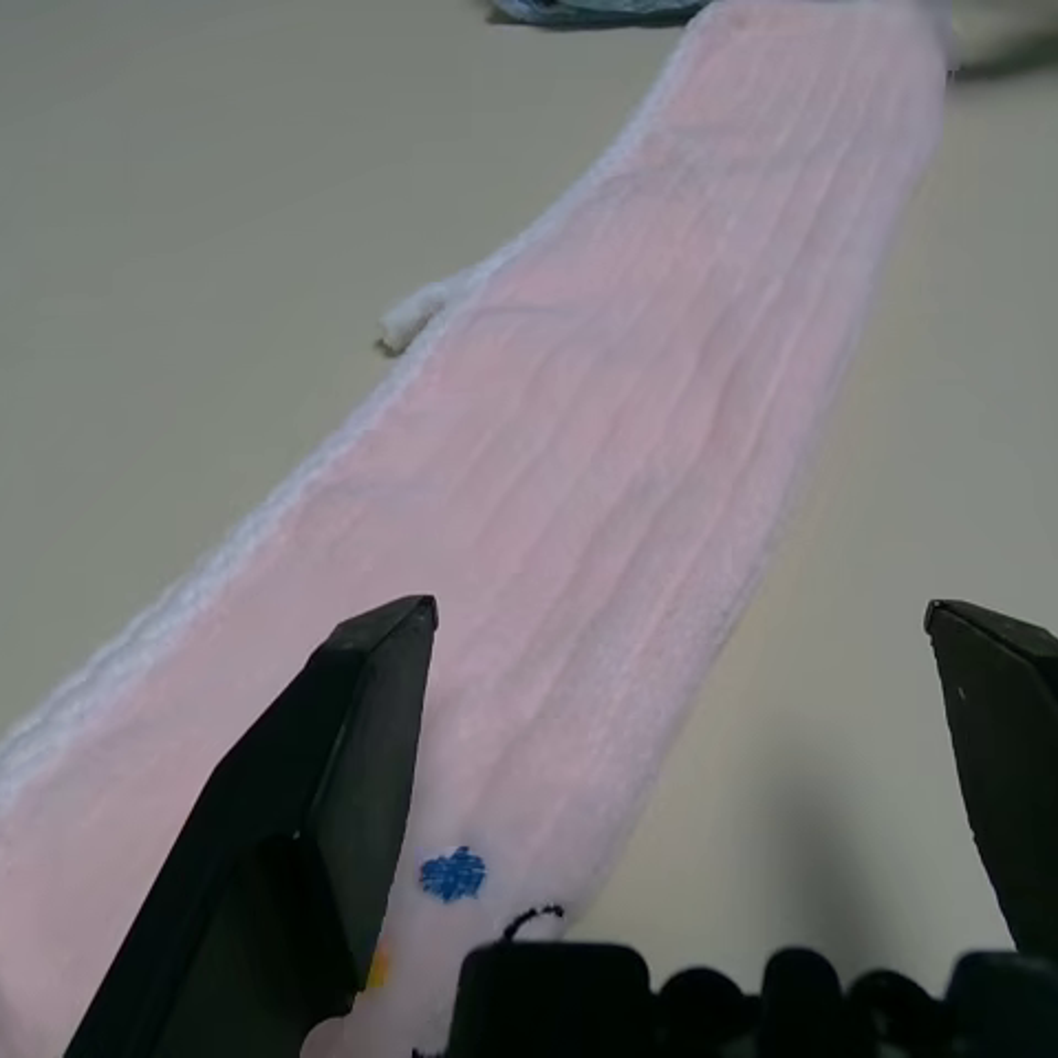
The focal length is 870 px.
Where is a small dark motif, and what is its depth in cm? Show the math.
Pixel: (452, 873)
Opposite edges: (420, 882), (485, 869)
Apparent size = sqrt((485 - 420)**2 + (882 - 869)**2) = 66 px
Physical size ~ 1.2 cm
Depth = focal length * physical size / apparent size = 870 * 1.2 / 66 = 15.8 cm
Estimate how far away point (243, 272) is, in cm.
30.9
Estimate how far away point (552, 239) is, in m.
0.298
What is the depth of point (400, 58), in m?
0.445
